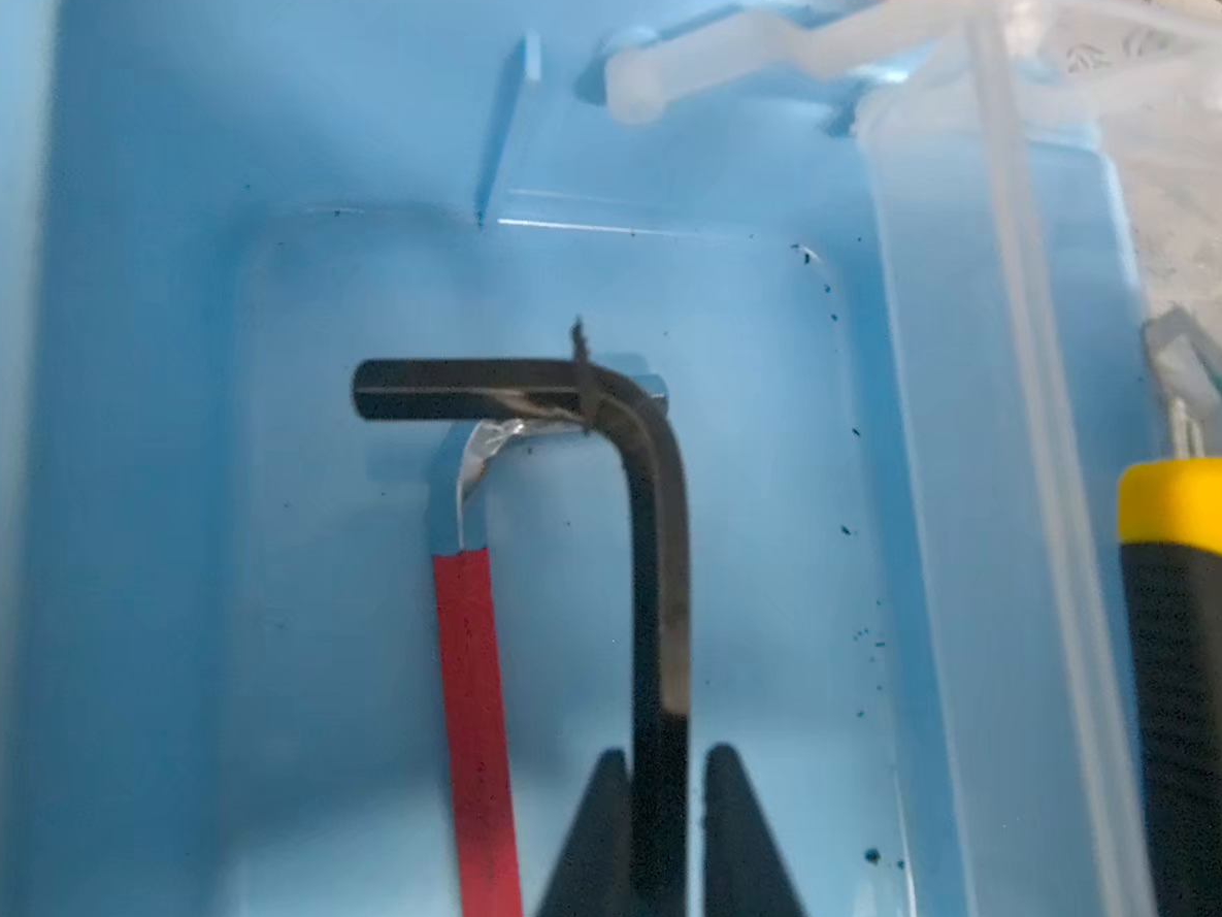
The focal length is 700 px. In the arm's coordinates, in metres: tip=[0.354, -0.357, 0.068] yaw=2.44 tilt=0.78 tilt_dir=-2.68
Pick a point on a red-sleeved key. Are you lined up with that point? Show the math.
Red-sleeved key: at (469, 683)
Where the gripper would land if it went straight down: (658, 794)
Gap right in the image ≈ -0.020 m
Gap up in the image ≈ 0.008 m
Image right, in the arm's axes = (cos(yaw), sin(yaw)) = (cos(2.44), sin(2.44)) = (-0.764, 0.645)
Image up, in the arm's axes = (-sin(yaw), cos(yaw)) = (-0.645, -0.764)
Move = gap right × image right + gap up × image up = -0.020 × (-0.764, 0.645) + 0.008 × (-0.645, -0.764) = (0.010, -0.019) m
New position = tip + move = (0.354, -0.357) + (0.010, -0.019) = (0.364, -0.376) m
Distance to move = √(0.010² + (-0.019)²) = 0.021 m
Lined up (within 0.02 m)? 0.021 ≥ 0.02, so no
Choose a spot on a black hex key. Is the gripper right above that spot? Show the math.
Black hex key: at (653, 523)
Where the gripper would land if it went straight down: (658, 794)
Gap right in the image ≈ -0.004 m
Gap up in the image ≈ 0.033 m
Image right, in the arm's axes = (cos(yaw), sin(yaw)) = (cos(2.44), sin(2.44)) = (-0.764, 0.645)
Image up, in the arm's axes = (-sin(yaw), cos(yaw)) = (-0.645, -0.764)
Move = gap right × image right + gap up × image up = -0.004 × (-0.764, 0.645) + 0.033 × (-0.645, -0.764) = (-0.018, -0.028) m
New position = tip + move = (0.354, -0.357) + (-0.018, -0.028) = (0.336, -0.385) m
Distance to move = √((-0.018)² + (-0.028)²) = 0.033 m
Lined up (within 0.02 m)? 0.033 ≥ 0.02, so no
